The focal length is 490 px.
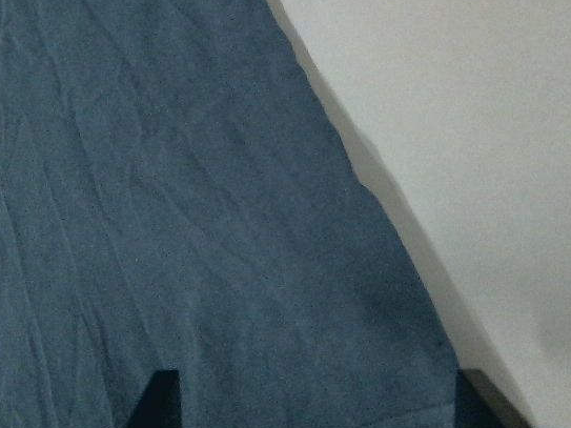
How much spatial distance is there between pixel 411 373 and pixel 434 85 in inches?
4.48

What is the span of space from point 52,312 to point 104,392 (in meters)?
0.06

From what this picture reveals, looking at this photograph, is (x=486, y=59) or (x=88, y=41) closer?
(x=486, y=59)

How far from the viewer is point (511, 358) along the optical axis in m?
0.17

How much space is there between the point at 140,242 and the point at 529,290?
0.579 ft

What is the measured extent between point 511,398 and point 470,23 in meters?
0.14

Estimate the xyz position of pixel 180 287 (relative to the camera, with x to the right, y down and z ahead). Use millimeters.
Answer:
(-50, 35, 232)

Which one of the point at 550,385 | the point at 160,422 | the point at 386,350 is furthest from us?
the point at 386,350

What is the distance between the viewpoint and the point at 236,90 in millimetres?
234

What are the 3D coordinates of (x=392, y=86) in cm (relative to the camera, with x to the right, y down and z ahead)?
(4.5, -5.4, 20.5)

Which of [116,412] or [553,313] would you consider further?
[116,412]

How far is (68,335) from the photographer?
10.22 inches

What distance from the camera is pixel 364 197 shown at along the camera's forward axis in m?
0.20

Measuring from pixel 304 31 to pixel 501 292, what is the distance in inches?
5.65

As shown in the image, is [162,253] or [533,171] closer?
[533,171]

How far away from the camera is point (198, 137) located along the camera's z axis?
240mm

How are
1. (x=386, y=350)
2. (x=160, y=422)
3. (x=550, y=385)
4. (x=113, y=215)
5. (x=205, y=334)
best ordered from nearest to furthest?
(x=160, y=422), (x=550, y=385), (x=386, y=350), (x=205, y=334), (x=113, y=215)

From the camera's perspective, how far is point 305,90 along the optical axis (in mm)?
220

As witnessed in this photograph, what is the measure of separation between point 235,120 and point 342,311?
0.10 metres

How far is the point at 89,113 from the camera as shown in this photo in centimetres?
27.5

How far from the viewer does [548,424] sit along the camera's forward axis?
16.6cm

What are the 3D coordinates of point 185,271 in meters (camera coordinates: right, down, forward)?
(-0.048, 0.028, 0.232)

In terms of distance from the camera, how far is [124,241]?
0.824ft
